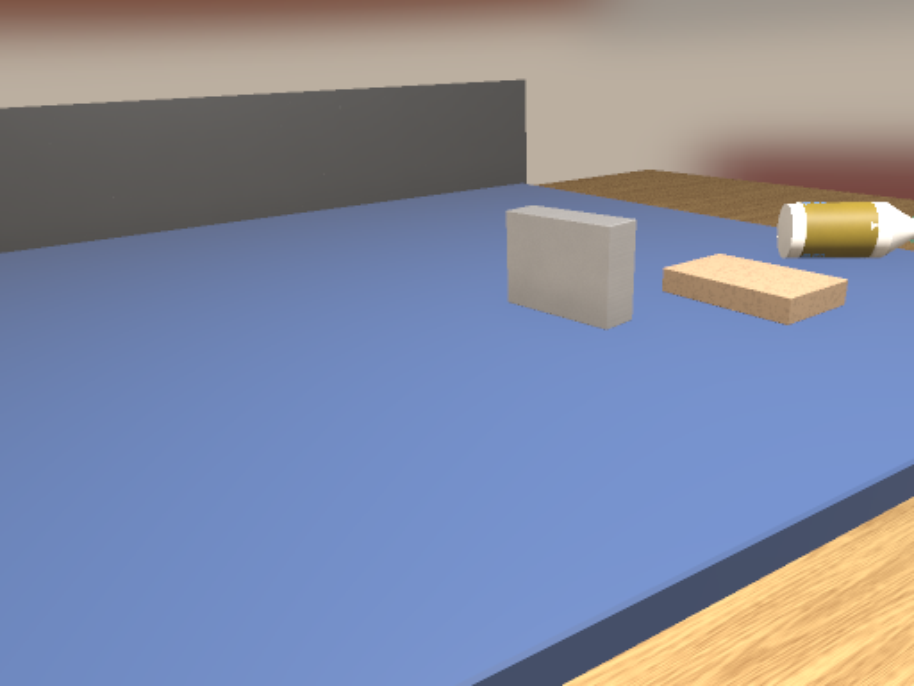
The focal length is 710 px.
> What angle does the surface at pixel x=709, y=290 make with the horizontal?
89°.
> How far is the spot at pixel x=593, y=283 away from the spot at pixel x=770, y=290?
17 cm.
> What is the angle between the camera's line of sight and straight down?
69°.
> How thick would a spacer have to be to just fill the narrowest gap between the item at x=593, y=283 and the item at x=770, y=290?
9 cm.
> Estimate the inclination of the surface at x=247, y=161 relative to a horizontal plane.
90°.
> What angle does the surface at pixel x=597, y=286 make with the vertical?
0°.
